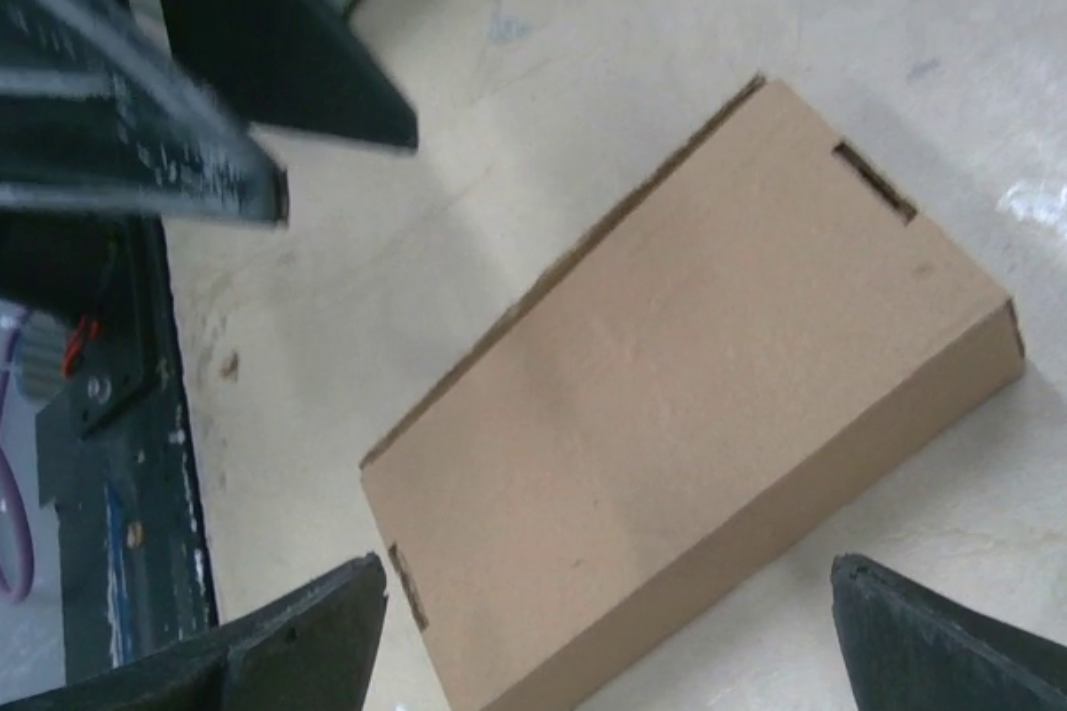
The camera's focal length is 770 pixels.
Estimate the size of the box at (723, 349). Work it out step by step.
Actual span ≈ 17.8 cm
Edge pixels: (406, 588), (913, 207)
Apparent span = √((913 − 406)² + (588 − 207)²) = 634 px
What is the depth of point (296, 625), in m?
0.11
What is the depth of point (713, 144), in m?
0.21
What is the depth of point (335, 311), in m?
0.36
